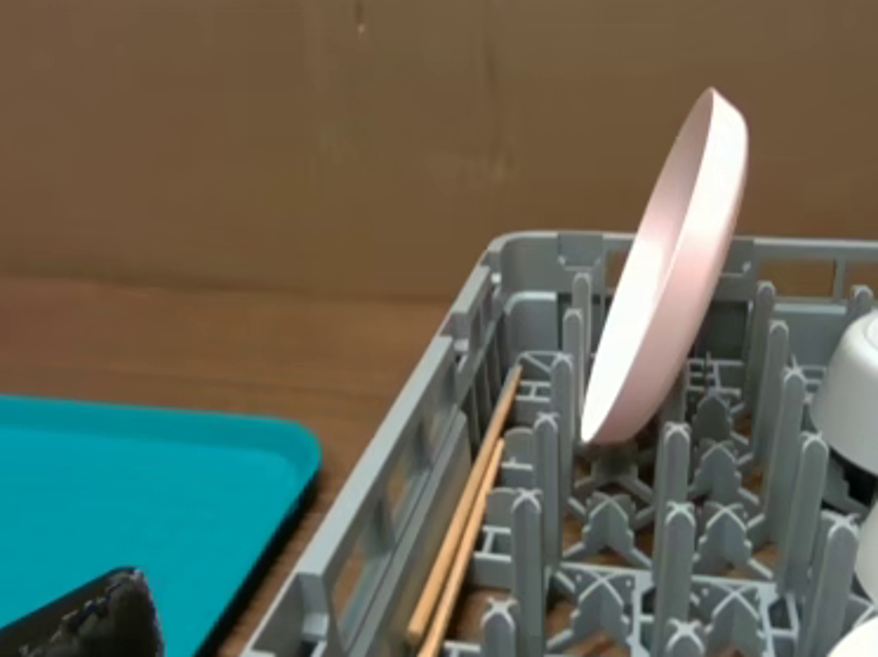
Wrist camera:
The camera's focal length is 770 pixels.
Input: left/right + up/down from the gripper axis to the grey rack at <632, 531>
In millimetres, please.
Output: right by 51 millimetres; down by 158 millimetres
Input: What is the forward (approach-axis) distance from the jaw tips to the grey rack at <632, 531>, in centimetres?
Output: 21.0 centimetres
